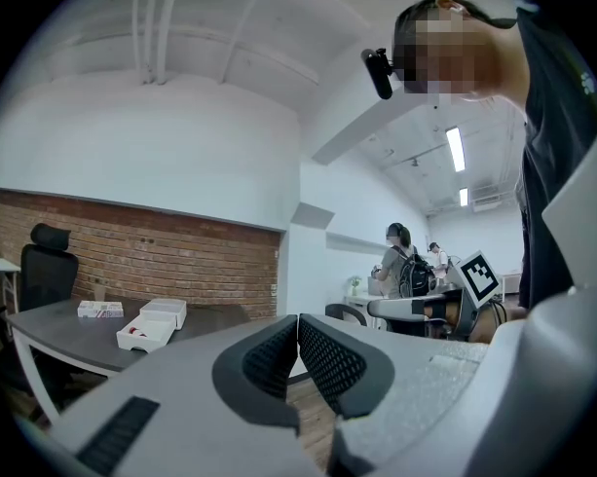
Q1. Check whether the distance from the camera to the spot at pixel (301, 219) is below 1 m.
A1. No

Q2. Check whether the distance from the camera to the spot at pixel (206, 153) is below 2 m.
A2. Yes

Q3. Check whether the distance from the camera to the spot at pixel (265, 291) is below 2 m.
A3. Yes

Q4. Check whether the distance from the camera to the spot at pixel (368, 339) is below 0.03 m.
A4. No

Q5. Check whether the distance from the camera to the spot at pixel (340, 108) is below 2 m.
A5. Yes

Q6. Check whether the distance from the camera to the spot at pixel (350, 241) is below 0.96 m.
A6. No

